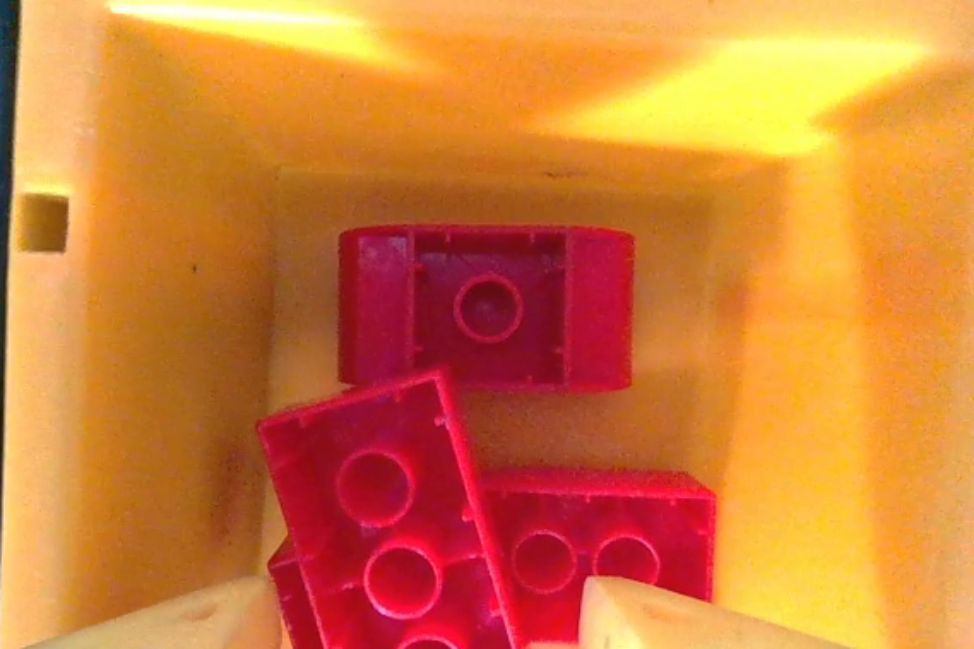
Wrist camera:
If you faced the camera, which of your ears, right or left, would be nearer to the yellow-orange bin @ (x=136, y=367)? Format: JSON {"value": "right"}
Suppose the image is cut in two down the middle and only the right piece is saved. Is the part of the yellow-orange bin @ (x=136, y=367) in the saved piece? Format: JSON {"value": "no"}
